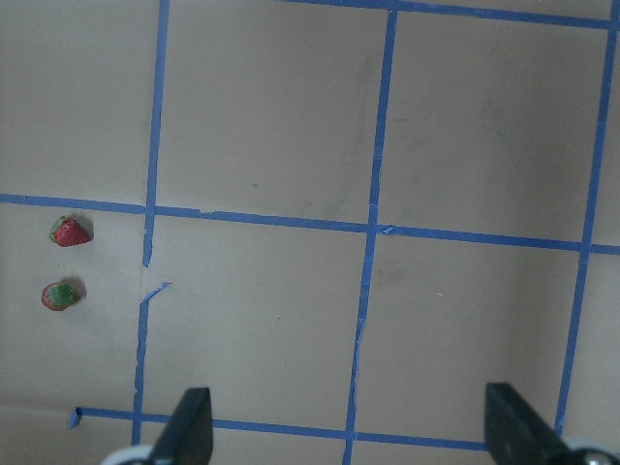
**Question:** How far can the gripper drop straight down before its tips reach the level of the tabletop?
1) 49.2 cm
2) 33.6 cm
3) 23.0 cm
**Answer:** 2) 33.6 cm

